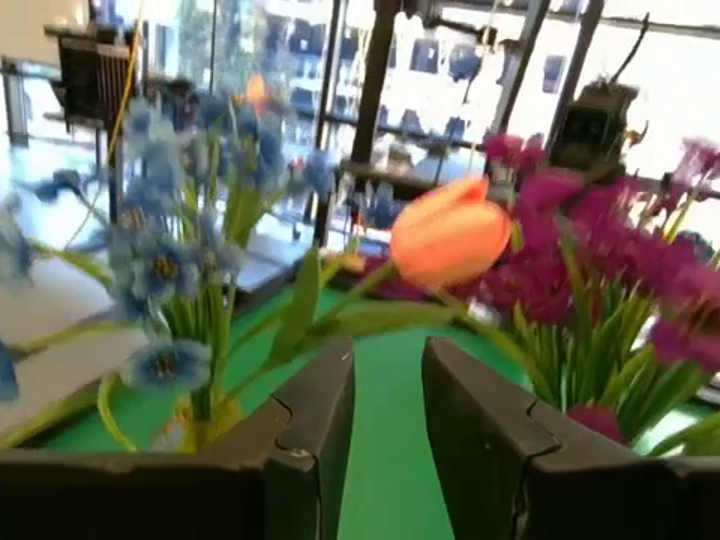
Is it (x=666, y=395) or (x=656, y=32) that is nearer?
(x=666, y=395)

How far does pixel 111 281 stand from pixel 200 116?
0.151m

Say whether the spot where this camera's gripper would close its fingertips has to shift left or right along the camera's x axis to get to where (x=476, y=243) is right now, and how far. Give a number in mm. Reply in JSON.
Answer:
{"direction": "right", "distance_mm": 37}

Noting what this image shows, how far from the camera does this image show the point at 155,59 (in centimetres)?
374.2

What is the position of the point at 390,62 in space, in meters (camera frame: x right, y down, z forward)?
(0.068, -0.469, 1.100)

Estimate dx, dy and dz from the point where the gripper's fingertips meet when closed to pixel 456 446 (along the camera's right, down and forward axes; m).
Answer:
(0.009, 0.009, -0.029)

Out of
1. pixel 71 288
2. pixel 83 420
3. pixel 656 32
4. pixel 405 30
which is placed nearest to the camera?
pixel 83 420

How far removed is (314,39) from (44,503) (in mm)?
3847

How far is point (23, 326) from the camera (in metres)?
2.048

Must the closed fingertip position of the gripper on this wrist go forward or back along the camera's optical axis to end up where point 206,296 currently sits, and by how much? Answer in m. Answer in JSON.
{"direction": "forward", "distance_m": 0.130}

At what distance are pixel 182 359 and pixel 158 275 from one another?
0.037 metres

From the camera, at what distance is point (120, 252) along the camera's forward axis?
206mm

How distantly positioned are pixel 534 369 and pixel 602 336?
1.73 inches

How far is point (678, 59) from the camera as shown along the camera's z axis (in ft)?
9.869

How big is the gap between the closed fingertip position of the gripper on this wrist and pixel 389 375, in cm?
50.5

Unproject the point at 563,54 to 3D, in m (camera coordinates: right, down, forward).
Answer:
(1.299, -1.379, 3.145)

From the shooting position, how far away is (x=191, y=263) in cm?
20.9

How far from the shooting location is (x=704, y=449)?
0.776 ft

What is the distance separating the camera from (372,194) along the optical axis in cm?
113.0

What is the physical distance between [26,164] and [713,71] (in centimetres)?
497.3

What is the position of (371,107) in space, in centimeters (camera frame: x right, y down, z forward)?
(2.5, -37.3, 111.8)

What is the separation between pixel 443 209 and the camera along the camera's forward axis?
18.7cm

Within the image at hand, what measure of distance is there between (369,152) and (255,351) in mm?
694

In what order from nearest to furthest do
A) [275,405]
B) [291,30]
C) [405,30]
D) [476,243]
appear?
[275,405]
[476,243]
[405,30]
[291,30]

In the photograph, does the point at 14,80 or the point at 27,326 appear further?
the point at 14,80

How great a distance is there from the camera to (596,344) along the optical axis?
257 millimetres

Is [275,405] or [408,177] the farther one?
[408,177]
